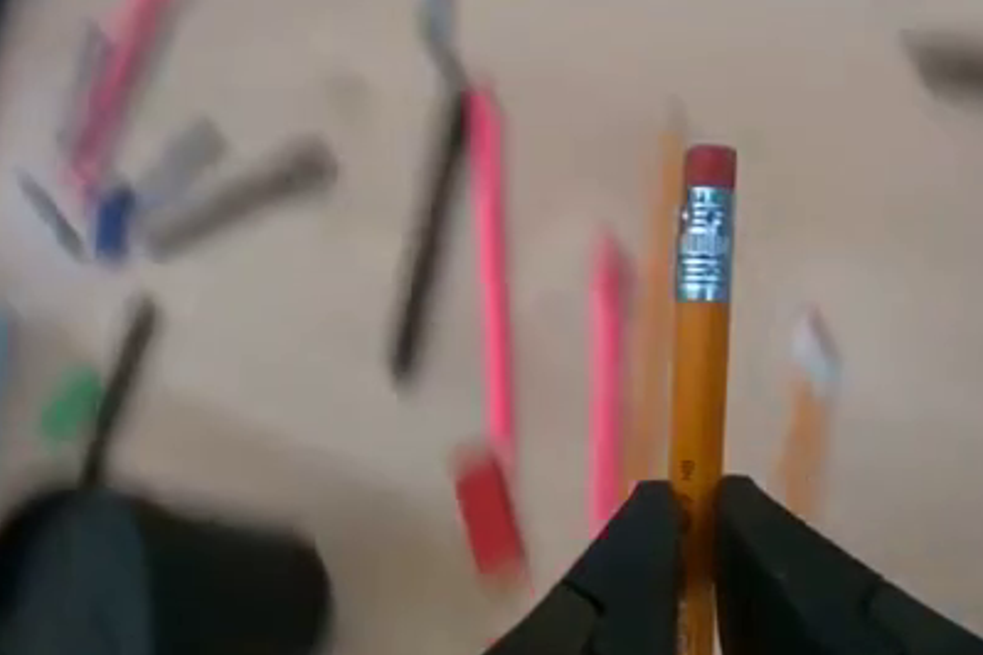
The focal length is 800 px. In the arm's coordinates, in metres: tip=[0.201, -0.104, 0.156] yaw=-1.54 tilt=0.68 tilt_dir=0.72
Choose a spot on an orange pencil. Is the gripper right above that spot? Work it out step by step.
Orange pencil: at (700, 397)
Spot straight below the gripper: (882, 500)
Offset right in the image ≈ 0.006 m (as if seen from straight overhead; perspective puts the point's pixel left of the landing spot)
Offset up in the image ≈ 0.014 m
Image right, in the arm's axes = (cos(yaw), sin(yaw)) = (cos(-1.54), sin(-1.54)) = (0.031, -1.000)
Image up, in the arm's axes = (-sin(yaw), cos(yaw)) = (1.000, 0.031)
Move = offset right × image right + offset up × image up = 0.006 × (0.031, -1.000) + 0.014 × (1.000, 0.031) = (0.014, -0.006) m
New position = tip + move = (0.201, -0.104) + (0.014, -0.006) = (0.215, -0.110) m
Distance to move = √(0.014² + (-0.006)²) = 0.015 m
Lined up (within 0.02 m)? 0.015 < 0.02, so yes
